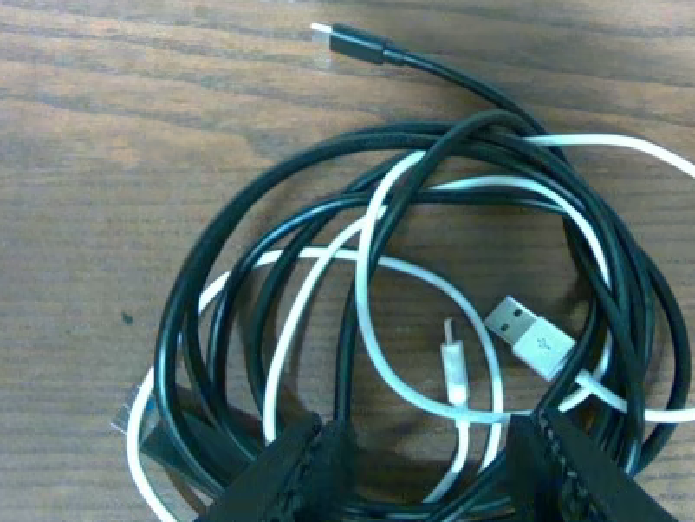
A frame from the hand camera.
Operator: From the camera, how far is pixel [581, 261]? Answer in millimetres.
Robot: 166 mm
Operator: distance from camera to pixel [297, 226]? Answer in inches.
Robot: 7.0 in
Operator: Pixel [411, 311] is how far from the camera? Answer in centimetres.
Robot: 17.4 cm
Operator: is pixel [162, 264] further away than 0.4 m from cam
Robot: nope
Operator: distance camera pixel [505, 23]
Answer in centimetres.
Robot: 19.5 cm
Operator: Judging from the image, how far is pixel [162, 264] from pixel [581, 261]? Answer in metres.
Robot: 0.130 m
